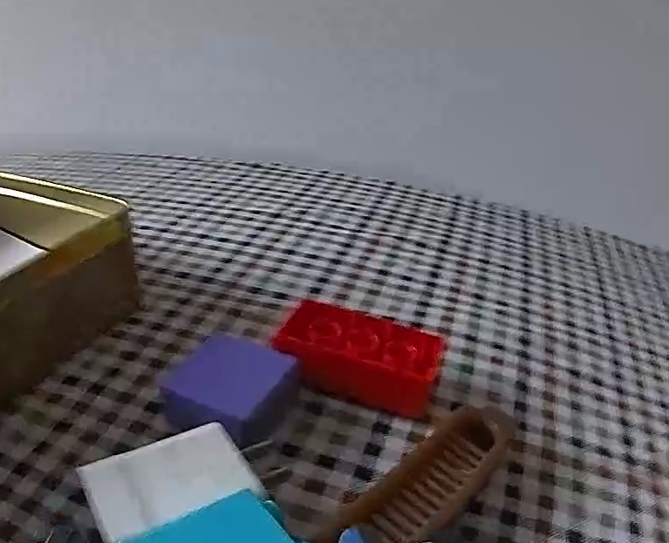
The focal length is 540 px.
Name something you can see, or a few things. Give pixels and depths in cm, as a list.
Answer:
- purple block (229, 385): 17.9 cm
- brown comb (431, 482): 15.7 cm
- red brick (360, 341): 21.3 cm
- white charger (170, 485): 13.5 cm

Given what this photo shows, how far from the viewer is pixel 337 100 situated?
43.3 centimetres

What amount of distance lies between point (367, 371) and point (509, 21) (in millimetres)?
319

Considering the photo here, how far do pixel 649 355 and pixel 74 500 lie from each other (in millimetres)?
294

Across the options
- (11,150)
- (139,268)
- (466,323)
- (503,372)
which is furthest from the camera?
(11,150)

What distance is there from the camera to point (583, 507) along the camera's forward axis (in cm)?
17.0

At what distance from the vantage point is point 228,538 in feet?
0.372

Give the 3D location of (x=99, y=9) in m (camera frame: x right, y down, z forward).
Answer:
(-0.198, -0.262, 0.431)

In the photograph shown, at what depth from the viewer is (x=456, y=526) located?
158mm

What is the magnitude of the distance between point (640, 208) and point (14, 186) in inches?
18.21

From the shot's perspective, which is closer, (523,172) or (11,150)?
(523,172)

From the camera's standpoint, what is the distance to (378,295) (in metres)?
0.279

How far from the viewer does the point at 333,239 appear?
335mm

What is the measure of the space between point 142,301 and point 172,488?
0.457 feet

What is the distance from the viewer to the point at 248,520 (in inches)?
4.67

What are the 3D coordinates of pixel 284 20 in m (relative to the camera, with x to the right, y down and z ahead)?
(-0.029, -0.210, 0.410)

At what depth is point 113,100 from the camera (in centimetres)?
47.4

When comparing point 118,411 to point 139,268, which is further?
point 139,268
